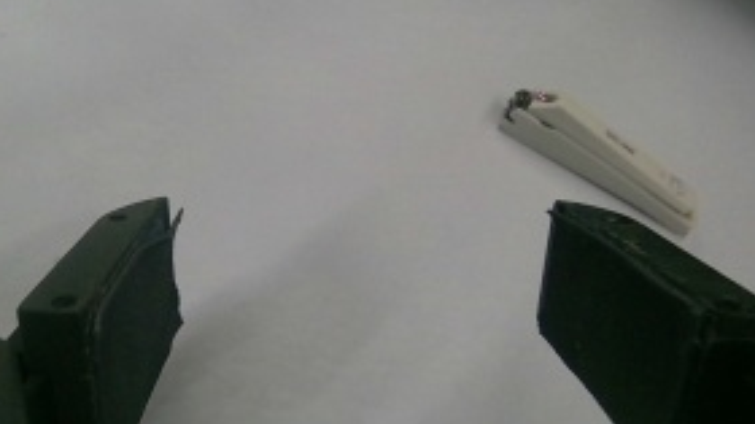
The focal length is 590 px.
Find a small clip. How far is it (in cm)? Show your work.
Position in the image: (548, 120)
Edges: (511, 100), (694, 209)
Apparent size = √((694 - 511)² + (209 - 100)²) = 213 px
True size ≈ 6.8 cm
Depth = focal length × true size / apparent size = 590 × 6.8 / 213 = 18.8 cm
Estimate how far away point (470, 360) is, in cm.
14.1
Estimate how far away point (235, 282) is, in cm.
13.3
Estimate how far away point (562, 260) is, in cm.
9.5
